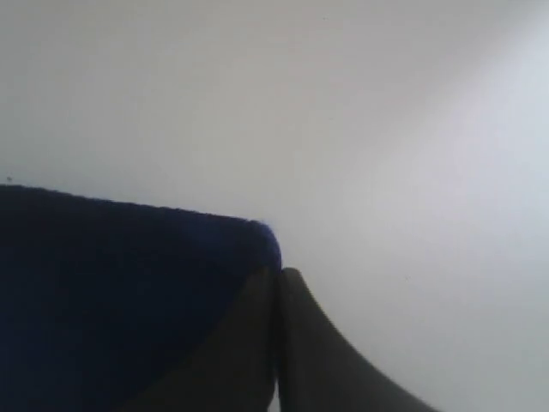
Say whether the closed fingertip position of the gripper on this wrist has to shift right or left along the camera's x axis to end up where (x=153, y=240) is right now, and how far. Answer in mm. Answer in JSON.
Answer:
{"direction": "left", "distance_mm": 48}

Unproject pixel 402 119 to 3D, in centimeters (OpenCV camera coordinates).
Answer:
(7.2, -3.8, 23.5)

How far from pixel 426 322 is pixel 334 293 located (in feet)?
0.145

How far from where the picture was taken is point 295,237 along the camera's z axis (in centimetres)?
19.5

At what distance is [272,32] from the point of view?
0.241 meters

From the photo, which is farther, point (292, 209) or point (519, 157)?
point (519, 157)

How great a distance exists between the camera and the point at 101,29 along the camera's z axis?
217mm

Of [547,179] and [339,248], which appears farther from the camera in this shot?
[547,179]

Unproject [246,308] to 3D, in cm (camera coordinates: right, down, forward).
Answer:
(-0.6, 2.6, 9.1)

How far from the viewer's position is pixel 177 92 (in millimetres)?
212

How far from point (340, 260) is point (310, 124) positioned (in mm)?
72

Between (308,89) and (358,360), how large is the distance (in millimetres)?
176

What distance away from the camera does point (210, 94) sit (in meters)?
0.215

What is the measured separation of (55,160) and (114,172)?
25 millimetres

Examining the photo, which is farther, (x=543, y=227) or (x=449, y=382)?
(x=543, y=227)

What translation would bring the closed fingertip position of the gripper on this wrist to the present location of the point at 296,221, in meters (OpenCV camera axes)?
(0.011, -0.016, 0.078)

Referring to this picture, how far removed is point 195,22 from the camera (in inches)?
9.11

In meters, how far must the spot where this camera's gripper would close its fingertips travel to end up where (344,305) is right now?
0.076

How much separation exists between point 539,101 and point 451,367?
17.6cm

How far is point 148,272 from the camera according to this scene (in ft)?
0.551

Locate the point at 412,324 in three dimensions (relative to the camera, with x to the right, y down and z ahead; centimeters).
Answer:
(6.2, 6.1, 19.0)

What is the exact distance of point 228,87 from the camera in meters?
0.220

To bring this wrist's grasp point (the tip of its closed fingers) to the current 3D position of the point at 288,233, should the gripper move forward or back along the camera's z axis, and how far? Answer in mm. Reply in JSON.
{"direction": "forward", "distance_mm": 75}

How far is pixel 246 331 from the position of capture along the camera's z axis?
0.270ft
